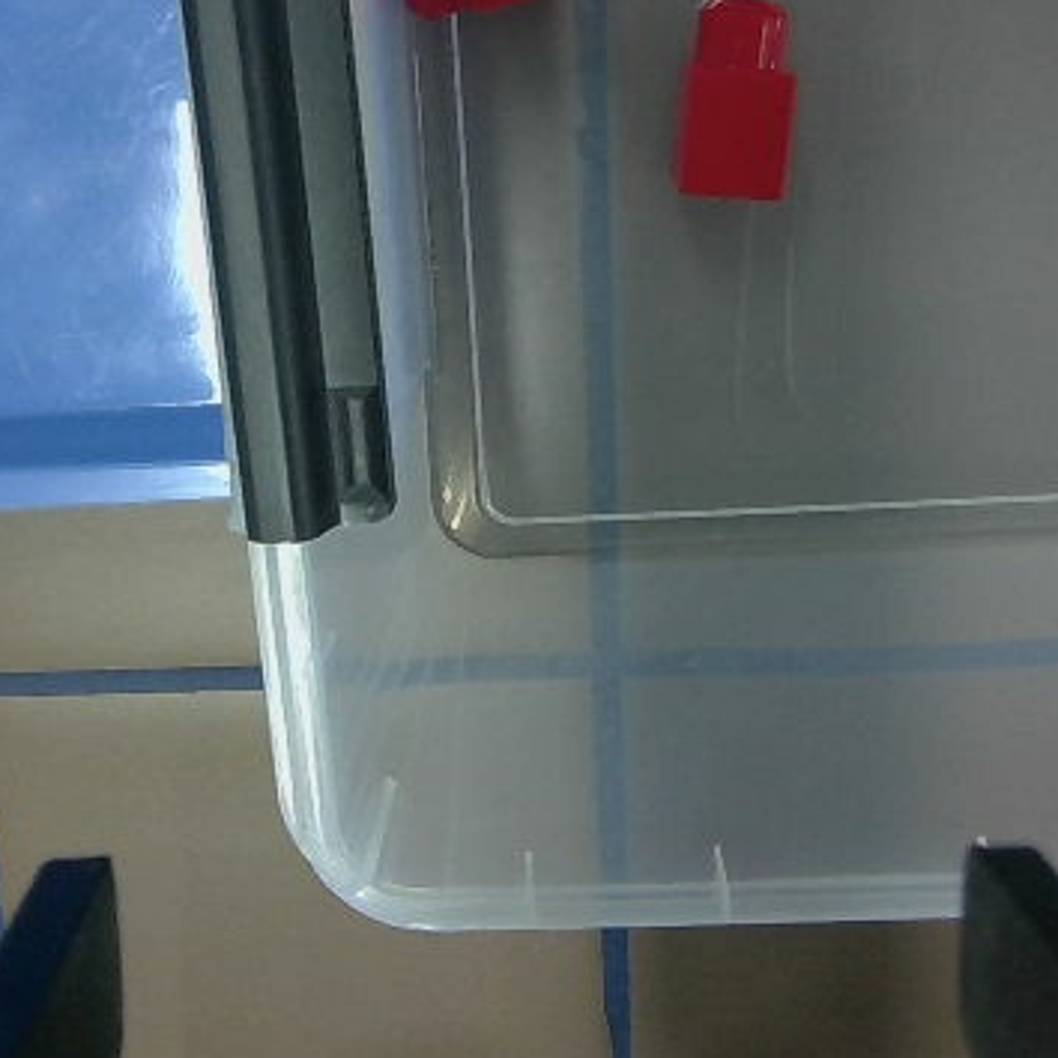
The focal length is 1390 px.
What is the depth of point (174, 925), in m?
0.534
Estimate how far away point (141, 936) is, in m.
0.536
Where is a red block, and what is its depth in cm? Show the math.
Location: (736, 109)
Edge pixels: (729, 196), (746, 2)
Size in the image = √((746 − 729)² + (196 − 2)²) = 195 px
True size ≈ 5.6 cm
Depth = focal length × true size / size in the image = 1390 × 5.6 / 195 = 39.9 cm
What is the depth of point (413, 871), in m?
0.329
